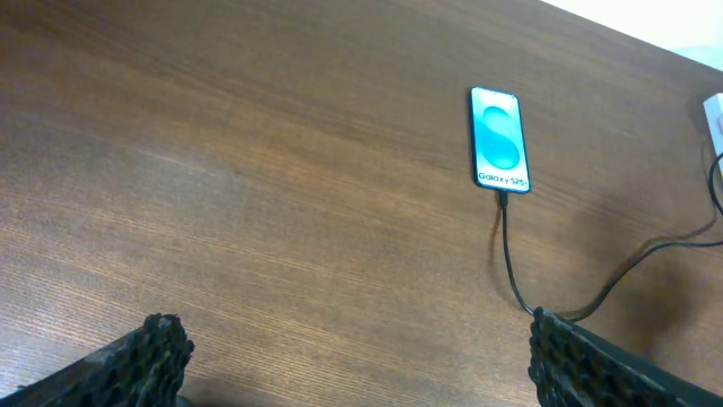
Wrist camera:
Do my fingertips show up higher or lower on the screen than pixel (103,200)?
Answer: lower
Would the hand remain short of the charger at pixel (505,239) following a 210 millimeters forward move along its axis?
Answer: yes
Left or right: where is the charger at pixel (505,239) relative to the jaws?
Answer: right
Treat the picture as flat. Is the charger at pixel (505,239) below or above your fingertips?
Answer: above
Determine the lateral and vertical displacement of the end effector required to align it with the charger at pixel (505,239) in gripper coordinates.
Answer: right 172 millimeters; down 160 millimeters
